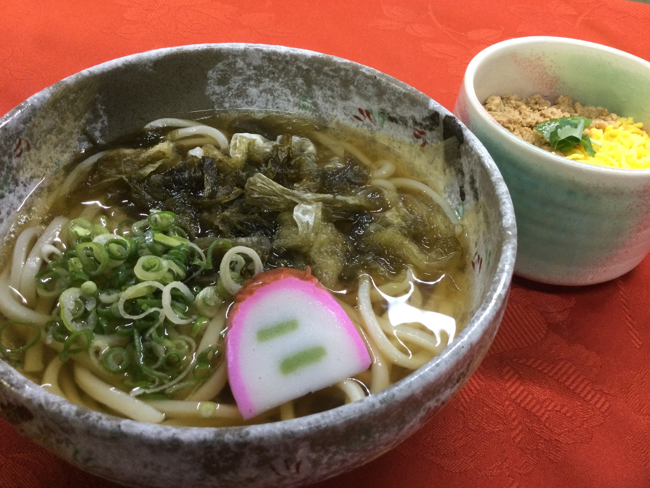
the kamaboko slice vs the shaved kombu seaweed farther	the shaved kombu seaweed
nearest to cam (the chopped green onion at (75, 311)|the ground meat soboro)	the chopped green onion
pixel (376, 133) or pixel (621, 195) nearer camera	pixel (621, 195)
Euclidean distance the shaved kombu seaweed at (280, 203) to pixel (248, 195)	0.5 inches
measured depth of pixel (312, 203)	11.0 inches
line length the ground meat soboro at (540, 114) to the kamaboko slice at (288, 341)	7.1 inches
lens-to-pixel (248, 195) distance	11.0 inches
